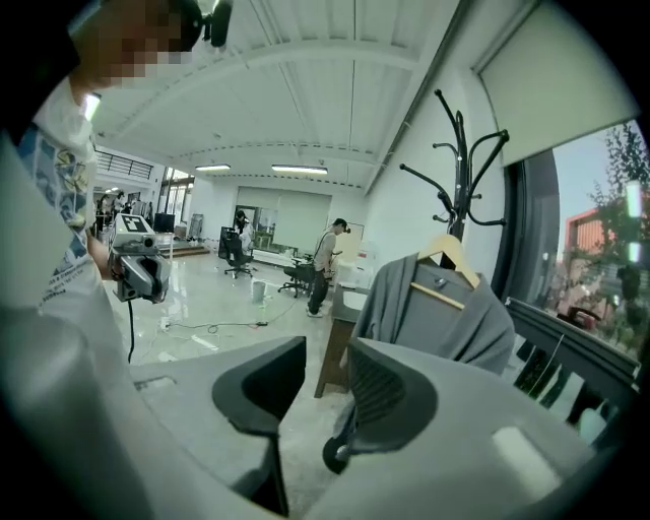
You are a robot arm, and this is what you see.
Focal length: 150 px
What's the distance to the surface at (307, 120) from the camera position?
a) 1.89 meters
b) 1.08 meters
a) 1.89 meters
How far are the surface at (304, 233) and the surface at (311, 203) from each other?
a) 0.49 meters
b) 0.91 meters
b) 0.91 meters
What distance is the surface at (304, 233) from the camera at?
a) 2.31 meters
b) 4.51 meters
b) 4.51 meters
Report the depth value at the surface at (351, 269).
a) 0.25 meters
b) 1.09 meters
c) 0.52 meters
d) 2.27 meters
d) 2.27 meters
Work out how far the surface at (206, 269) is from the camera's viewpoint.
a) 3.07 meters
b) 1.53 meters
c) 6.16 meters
a) 3.07 meters
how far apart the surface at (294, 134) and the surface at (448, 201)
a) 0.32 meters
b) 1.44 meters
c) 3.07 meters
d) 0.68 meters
c) 3.07 meters
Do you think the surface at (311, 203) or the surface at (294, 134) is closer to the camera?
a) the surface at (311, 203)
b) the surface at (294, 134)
b) the surface at (294, 134)
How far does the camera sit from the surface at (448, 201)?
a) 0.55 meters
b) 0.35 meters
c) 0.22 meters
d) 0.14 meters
b) 0.35 meters
